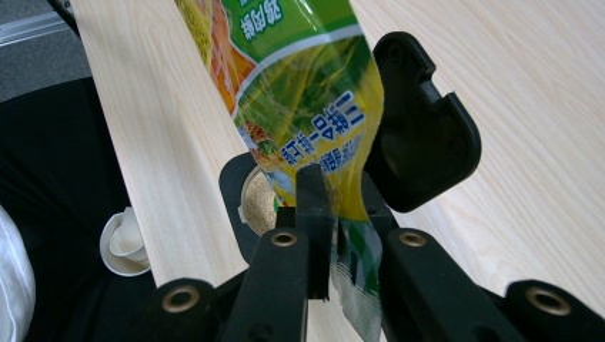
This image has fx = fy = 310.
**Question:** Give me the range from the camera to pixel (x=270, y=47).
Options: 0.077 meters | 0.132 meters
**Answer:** 0.077 meters

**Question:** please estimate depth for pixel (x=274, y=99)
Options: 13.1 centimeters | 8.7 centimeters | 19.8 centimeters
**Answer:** 8.7 centimeters

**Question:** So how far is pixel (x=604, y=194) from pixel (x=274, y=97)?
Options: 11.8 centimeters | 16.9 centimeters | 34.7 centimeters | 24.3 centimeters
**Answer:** 34.7 centimeters

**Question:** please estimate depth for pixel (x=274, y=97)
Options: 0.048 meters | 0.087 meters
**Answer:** 0.087 meters

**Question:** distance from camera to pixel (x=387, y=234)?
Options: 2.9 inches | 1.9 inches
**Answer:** 2.9 inches

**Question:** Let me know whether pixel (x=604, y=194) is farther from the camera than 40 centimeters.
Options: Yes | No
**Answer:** No

